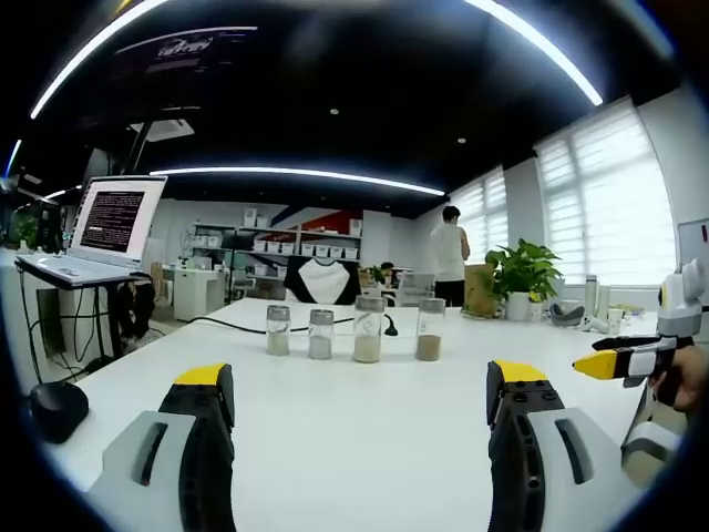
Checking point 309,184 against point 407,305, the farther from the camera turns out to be point 309,184.
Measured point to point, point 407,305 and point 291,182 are 334 centimetres apart.
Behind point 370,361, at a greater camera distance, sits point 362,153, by 274 centimetres.
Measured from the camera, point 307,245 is 499 centimetres away.
